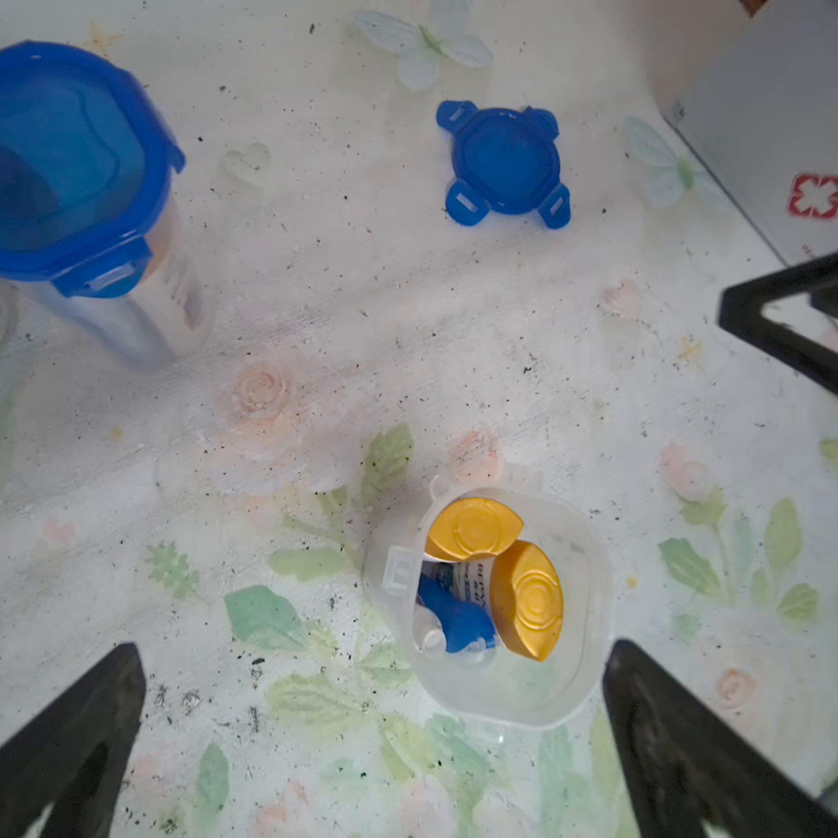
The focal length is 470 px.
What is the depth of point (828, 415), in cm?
37.9
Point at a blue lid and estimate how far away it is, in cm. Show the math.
Pixel: (38, 155)
Endpoints: (7, 278), (65, 45)
Span in the image = √((65 − 7)² + (278 − 45)²) = 240 px
Actual span ≈ 8.7 cm
Depth = focal length × actual span / span in the image = 470 × 8.7 / 240 = 17.0 cm
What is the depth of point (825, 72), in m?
0.32
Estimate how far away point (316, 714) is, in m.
0.27
